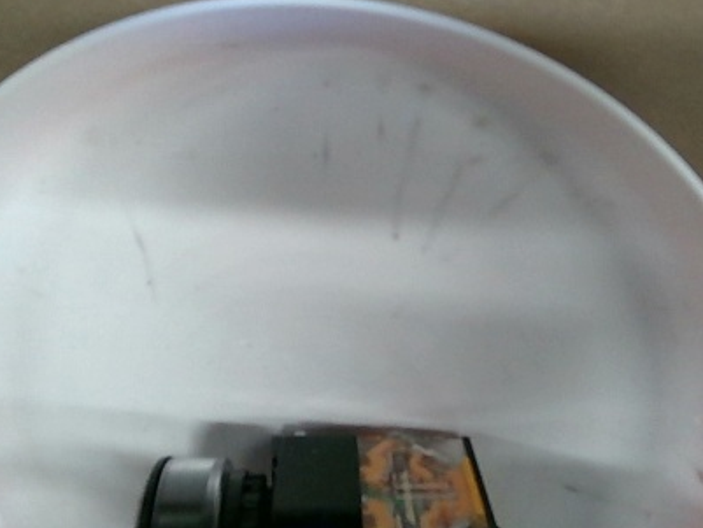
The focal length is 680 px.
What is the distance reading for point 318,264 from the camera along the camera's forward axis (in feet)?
0.459

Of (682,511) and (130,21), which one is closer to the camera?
(130,21)

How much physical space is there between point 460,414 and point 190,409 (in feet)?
0.201

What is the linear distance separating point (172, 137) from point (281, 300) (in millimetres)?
39

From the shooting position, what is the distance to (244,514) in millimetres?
127

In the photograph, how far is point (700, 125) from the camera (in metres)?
0.124

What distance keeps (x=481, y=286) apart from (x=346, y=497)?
4.9cm

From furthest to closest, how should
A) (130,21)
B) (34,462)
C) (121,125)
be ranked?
1. (34,462)
2. (121,125)
3. (130,21)

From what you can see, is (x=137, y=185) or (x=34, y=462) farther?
(x=34, y=462)

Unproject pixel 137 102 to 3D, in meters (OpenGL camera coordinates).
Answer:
(-0.039, 0.030, -0.129)

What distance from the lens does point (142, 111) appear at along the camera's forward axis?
0.426 feet

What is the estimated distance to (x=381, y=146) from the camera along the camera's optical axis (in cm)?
13.0

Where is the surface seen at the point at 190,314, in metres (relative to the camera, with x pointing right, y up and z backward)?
(-0.035, -0.011, -0.147)

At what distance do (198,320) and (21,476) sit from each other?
2.46 inches

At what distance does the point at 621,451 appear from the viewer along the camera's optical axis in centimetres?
14.6

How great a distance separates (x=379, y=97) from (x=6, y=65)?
0.073m

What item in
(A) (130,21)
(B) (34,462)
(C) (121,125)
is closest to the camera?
(A) (130,21)

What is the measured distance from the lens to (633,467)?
14.6 cm

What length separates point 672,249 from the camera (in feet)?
0.404

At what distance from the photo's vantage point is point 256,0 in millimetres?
108

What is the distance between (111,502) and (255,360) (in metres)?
0.055

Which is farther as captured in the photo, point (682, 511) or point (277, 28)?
point (682, 511)

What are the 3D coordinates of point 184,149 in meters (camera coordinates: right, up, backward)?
(-0.032, 0.022, -0.134)
